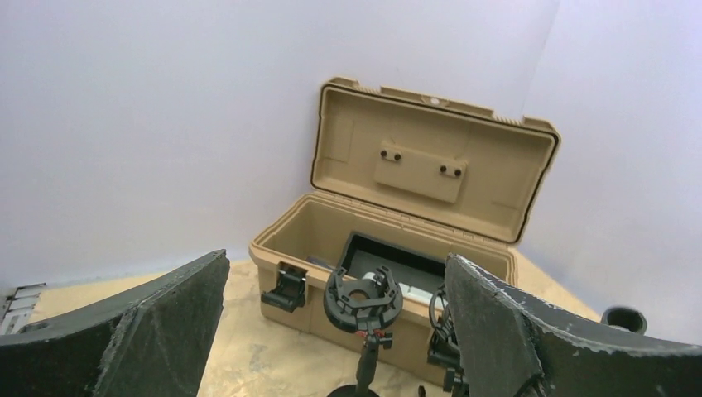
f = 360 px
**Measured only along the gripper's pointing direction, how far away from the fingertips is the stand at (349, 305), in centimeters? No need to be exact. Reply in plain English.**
The stand at (349, 305) lies ahead of the gripper tips, along the gripper axis, by 12 cm.

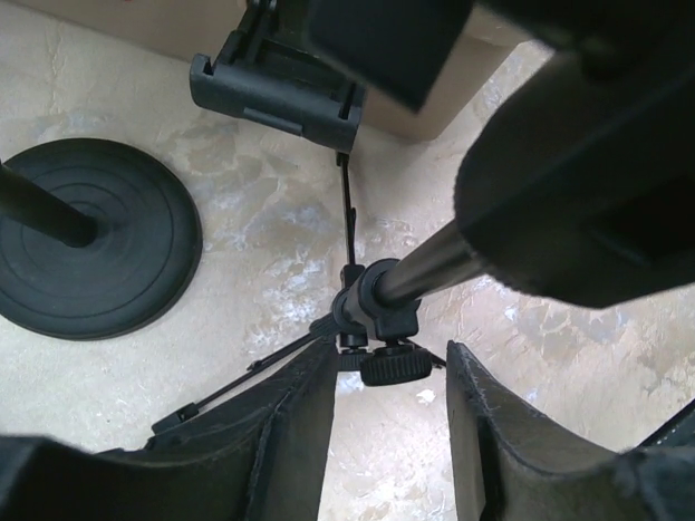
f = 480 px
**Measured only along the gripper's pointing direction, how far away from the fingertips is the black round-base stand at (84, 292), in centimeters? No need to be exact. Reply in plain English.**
The black round-base stand at (84, 292) lies ahead of the gripper tips, along the gripper axis, by 7 cm.

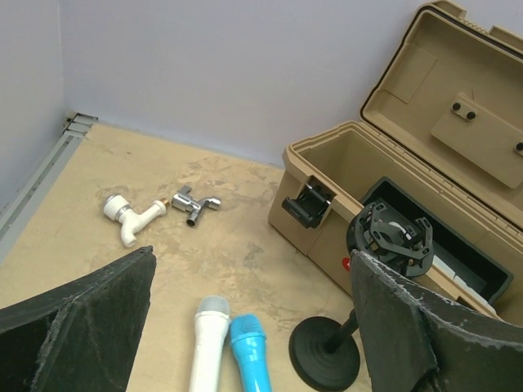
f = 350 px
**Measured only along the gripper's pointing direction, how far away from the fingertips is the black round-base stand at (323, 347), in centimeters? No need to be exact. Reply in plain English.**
The black round-base stand at (323, 347) lies ahead of the gripper tips, along the gripper axis, by 10 cm.

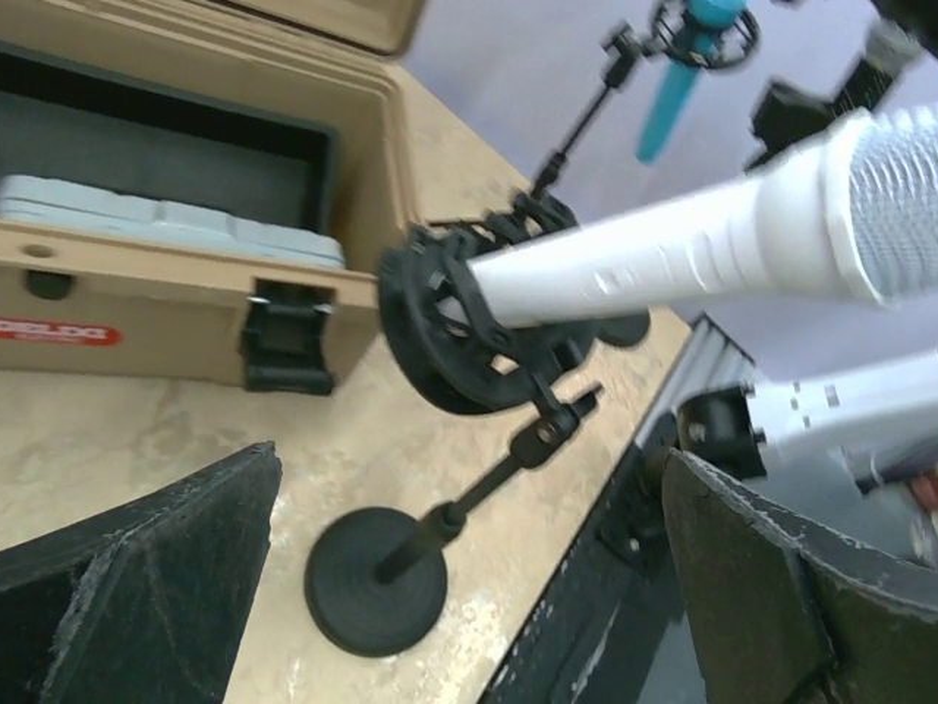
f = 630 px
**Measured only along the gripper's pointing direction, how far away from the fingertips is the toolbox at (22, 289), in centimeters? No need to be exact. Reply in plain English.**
The toolbox at (22, 289) lies ahead of the gripper tips, along the gripper axis, by 19 cm.

